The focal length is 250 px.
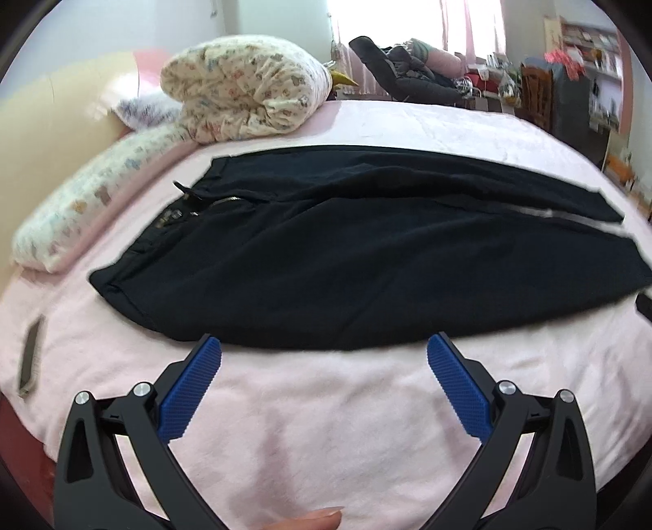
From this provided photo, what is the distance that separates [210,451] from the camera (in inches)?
4.57

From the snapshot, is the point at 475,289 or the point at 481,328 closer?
the point at 481,328

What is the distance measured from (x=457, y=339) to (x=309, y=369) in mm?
112

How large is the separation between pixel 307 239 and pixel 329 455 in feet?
0.597

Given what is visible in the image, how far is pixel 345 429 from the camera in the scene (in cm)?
12.7

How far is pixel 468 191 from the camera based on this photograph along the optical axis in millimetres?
291

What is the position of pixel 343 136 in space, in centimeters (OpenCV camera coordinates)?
(4.5, -32.3, 56.9)

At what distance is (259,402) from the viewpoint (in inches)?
5.65

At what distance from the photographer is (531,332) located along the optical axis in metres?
0.155

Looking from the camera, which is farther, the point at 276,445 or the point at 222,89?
the point at 222,89

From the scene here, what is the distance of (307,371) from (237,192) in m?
0.264

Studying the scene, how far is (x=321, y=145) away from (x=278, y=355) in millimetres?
433

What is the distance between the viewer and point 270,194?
32.4cm

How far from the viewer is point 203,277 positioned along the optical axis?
8.21 inches

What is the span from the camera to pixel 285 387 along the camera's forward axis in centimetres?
15.1

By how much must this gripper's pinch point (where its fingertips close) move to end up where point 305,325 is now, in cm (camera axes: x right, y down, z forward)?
(-1.4, 0.9, 4.6)

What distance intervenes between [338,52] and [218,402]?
2.578 meters

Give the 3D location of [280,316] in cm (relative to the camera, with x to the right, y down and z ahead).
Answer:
(-3.3, 3.8, 18.1)

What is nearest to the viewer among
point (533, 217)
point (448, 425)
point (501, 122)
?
point (448, 425)

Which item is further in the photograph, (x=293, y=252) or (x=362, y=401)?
(x=293, y=252)

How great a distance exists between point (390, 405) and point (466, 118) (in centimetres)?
111.7

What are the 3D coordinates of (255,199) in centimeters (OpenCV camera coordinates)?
(-9.2, -8.6, 31.2)

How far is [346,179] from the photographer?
0.305m

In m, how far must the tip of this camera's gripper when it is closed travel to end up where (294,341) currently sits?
0.050

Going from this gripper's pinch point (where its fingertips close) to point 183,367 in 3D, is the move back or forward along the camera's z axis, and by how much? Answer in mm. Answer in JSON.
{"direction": "back", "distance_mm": 52}

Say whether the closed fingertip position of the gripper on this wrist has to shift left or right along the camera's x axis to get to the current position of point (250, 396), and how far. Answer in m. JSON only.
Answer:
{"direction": "left", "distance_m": 0.051}

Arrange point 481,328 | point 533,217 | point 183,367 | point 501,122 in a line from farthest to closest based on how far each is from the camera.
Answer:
point 501,122 → point 533,217 → point 481,328 → point 183,367
